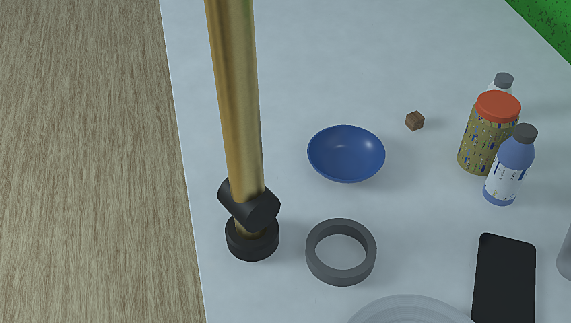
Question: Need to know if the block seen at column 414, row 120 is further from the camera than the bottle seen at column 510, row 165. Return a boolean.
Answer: true

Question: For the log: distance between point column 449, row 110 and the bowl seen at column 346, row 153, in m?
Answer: 0.229 metres

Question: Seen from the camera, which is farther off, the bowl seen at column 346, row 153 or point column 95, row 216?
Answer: point column 95, row 216

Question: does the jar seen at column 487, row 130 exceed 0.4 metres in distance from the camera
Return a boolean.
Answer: true

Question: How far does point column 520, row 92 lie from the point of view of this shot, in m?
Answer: 0.997 metres

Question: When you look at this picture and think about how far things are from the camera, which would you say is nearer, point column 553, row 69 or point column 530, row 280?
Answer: point column 530, row 280

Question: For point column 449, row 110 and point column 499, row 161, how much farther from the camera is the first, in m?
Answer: 0.201 metres

